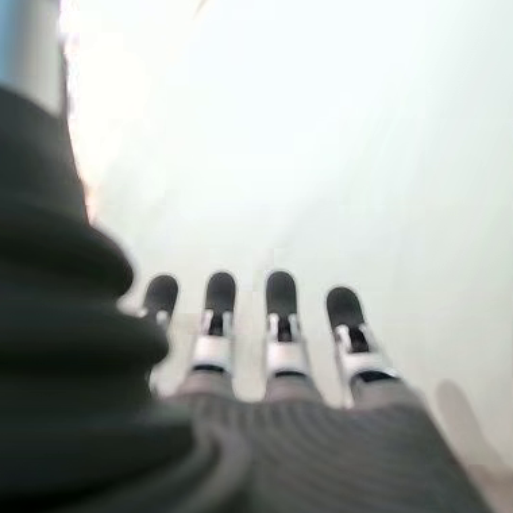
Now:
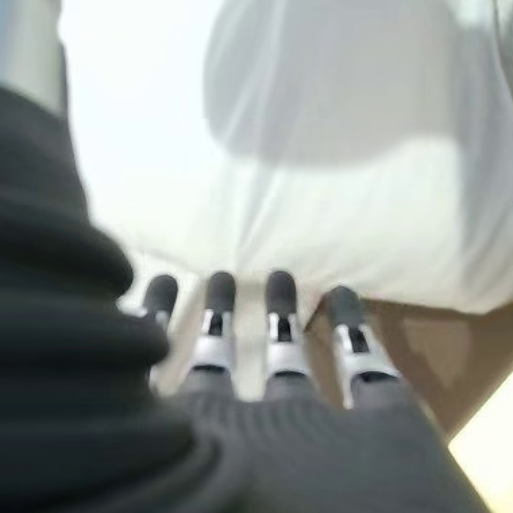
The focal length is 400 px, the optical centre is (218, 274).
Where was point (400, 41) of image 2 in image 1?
out of view
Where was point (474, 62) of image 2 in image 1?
out of view
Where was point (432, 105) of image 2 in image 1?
out of view
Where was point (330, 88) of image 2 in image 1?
out of view
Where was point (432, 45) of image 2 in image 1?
out of view
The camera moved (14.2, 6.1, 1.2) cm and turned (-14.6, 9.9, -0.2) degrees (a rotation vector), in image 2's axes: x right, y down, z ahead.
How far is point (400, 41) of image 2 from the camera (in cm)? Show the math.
Same point in image 1: out of view, so can't triangulate
Depth by eye ≈ 22.9 cm
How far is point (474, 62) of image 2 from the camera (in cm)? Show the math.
Same point in image 1: out of view, so can't triangulate
Depth by eye ≈ 22.6 cm
